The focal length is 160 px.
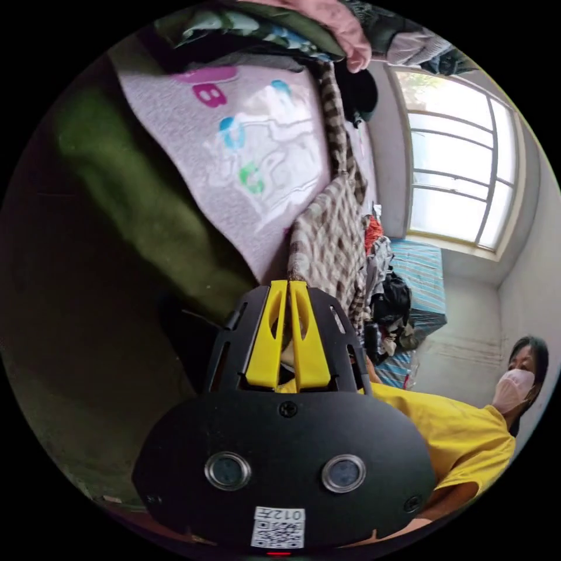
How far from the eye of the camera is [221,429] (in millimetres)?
39

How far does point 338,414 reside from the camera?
0.144 ft

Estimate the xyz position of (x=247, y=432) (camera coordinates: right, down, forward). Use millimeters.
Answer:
(-11, 47, 39)

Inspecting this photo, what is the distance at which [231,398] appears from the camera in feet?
0.16

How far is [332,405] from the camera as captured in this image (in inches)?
1.83

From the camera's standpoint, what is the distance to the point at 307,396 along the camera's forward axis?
5.0 cm

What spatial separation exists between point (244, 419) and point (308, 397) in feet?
0.08

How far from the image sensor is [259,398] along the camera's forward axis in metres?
0.05

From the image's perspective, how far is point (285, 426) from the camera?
0.04 meters

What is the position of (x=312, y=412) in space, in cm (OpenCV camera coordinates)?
(1.0, 4.2, 4.5)

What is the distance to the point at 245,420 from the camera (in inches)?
1.68

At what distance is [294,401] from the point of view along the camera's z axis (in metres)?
0.05

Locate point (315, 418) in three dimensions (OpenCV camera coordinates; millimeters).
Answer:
(11, 44, 43)
